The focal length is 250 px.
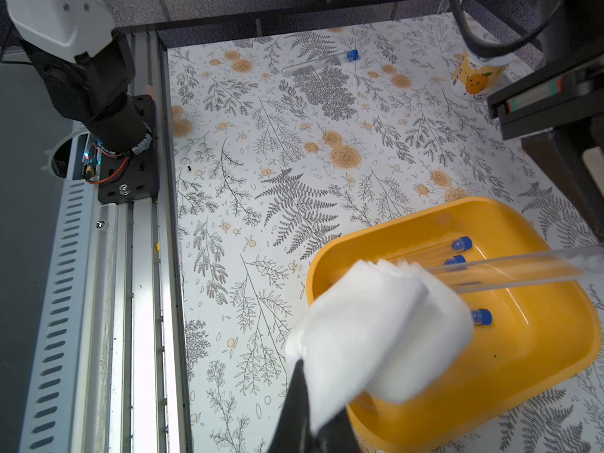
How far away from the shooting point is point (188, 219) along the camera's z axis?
332 millimetres

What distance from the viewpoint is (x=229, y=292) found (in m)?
0.288

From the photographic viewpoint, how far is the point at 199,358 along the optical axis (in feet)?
0.842

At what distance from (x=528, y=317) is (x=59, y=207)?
22.72 inches

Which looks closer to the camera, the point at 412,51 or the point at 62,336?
the point at 62,336

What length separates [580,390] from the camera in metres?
0.244

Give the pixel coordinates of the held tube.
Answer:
(532,266)

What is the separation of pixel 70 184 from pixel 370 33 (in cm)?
61.6

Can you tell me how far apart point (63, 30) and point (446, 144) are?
0.477 meters

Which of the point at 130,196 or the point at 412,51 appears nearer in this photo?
the point at 130,196

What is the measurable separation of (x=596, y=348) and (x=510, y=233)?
11.4 centimetres

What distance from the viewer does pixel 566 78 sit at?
0.111 m

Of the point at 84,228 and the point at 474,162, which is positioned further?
the point at 474,162

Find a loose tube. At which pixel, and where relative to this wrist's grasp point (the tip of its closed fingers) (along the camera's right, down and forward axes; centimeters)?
(316, 62), offset (2.7, -35.1, 40.6)

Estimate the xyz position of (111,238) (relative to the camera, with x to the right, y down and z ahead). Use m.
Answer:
(-0.233, 0.013, 0.318)

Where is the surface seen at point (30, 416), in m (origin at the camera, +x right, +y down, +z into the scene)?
(-0.244, 0.159, 0.234)

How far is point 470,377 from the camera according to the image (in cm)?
24.7

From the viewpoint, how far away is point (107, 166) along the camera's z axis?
358 millimetres

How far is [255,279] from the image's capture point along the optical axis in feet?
0.967
